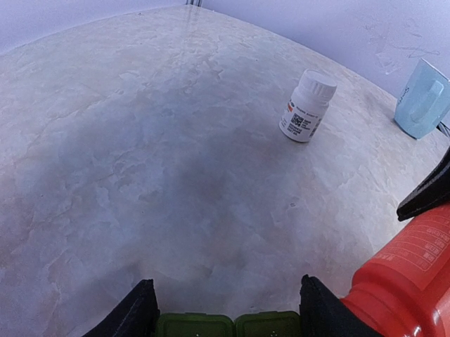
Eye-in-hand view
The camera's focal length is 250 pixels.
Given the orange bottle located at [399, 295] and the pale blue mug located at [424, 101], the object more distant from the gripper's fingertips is the pale blue mug.
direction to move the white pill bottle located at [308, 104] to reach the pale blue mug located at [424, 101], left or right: right
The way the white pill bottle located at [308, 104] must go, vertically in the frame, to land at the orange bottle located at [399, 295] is down.
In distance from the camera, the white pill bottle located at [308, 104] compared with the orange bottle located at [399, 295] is farther.
